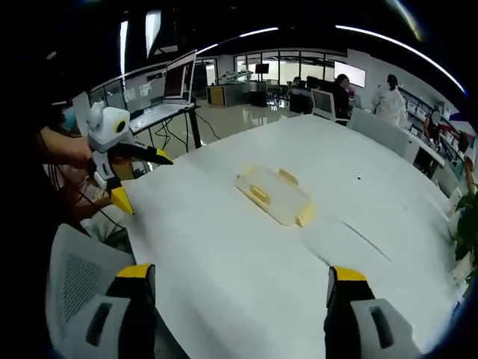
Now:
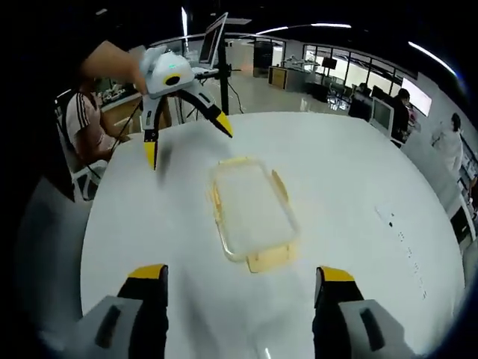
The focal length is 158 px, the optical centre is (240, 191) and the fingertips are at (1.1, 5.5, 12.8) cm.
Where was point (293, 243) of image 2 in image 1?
[312, 203]
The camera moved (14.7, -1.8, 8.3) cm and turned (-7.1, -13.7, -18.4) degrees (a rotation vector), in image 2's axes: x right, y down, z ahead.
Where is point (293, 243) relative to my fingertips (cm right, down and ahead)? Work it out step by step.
In image 1: (312, 203)
Lens distortion: too large to triangulate
Depth ~ 20.0 cm
Right of the camera ~ 7.4 cm
Down from the camera ~ 7.2 cm
Offset = (right, down, depth) - fingertips = (7.4, 7.2, 20.0) - (1.1, 5.5, 12.8) = (6.3, 1.7, 7.2) cm
Is that point where the fingertips would close? no
